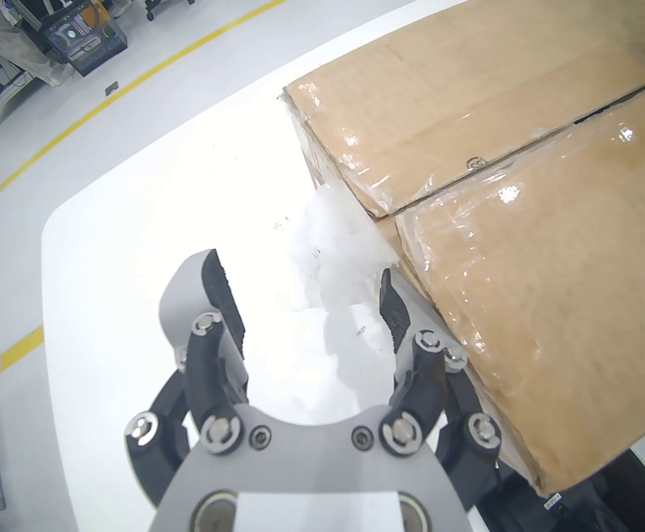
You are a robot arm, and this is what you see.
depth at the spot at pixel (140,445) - 2.4 in.
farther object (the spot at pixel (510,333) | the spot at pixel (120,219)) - The spot at pixel (120,219).
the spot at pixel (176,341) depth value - 3.3 in.
